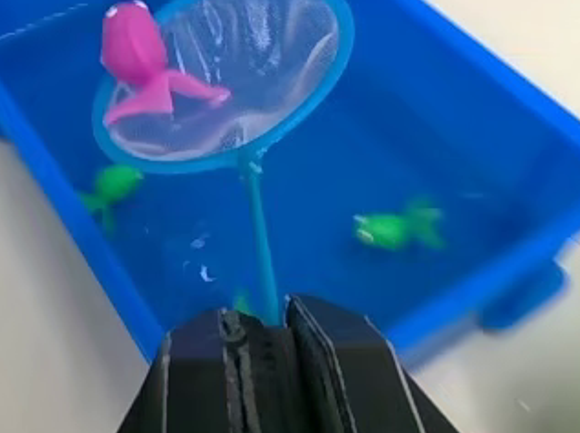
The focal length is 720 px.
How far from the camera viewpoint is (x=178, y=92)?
213 mm

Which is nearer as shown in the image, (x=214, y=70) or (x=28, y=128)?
(x=214, y=70)

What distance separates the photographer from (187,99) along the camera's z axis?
0.211 m

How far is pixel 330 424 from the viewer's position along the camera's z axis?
0.065 meters

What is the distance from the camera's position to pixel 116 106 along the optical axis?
0.217 m

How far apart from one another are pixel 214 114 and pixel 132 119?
0.085ft

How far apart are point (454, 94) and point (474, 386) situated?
5.00 inches

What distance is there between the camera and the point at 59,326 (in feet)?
1.044

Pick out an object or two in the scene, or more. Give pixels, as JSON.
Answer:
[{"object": "pink fish", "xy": [132, 48]}]

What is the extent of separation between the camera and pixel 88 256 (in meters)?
0.272

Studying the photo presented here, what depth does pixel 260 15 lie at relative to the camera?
0.196m

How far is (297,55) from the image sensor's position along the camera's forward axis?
20.4 cm

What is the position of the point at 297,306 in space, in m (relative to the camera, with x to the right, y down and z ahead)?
(0.001, 0.010, 0.083)

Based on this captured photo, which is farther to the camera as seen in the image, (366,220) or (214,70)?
(366,220)

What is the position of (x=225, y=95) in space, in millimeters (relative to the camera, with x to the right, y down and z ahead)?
(-19, -35, 209)

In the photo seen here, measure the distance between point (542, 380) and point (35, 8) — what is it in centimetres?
32.8

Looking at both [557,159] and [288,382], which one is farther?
[557,159]
